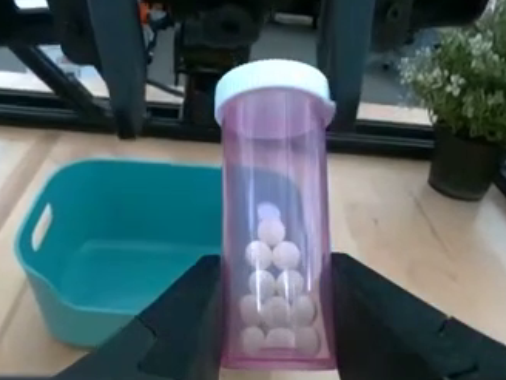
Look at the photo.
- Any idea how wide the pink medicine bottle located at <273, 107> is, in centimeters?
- About 2.1 cm, judging by the image.
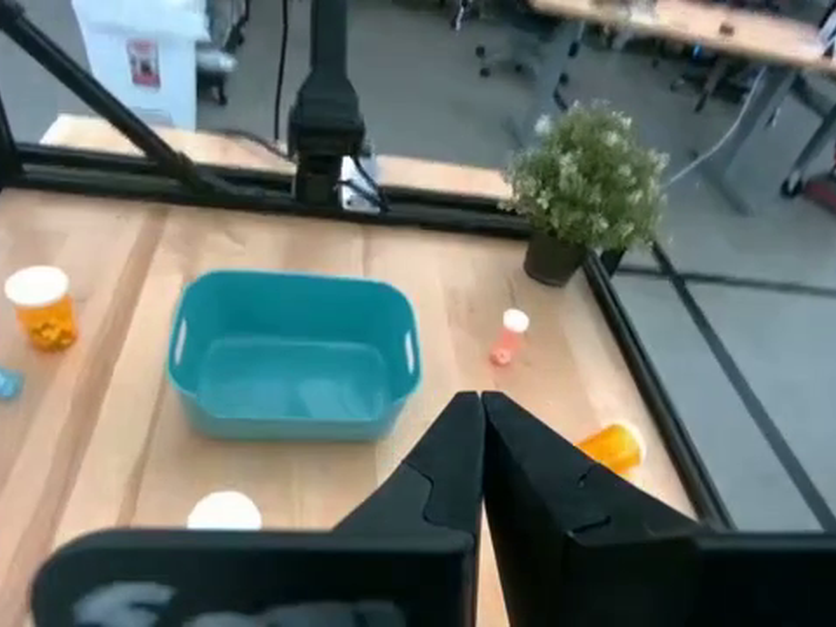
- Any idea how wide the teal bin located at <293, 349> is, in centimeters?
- About 20.9 cm, judging by the image.
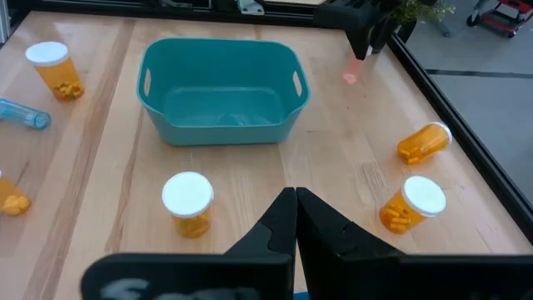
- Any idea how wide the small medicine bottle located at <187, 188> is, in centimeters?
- About 4.1 cm, judging by the image.
